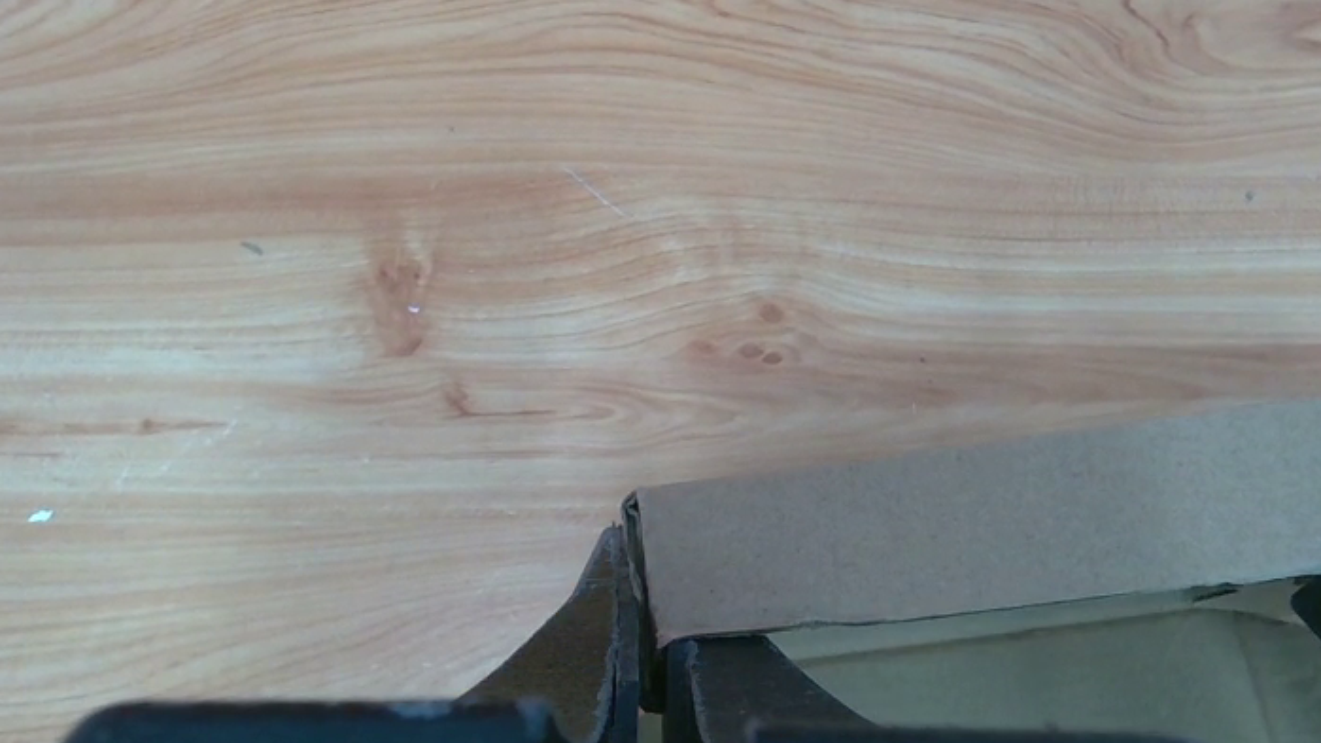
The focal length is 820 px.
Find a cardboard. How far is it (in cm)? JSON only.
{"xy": [1289, 488], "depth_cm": 10.0}
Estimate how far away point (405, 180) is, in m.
0.209
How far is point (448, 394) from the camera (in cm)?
19.7
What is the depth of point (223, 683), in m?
0.184
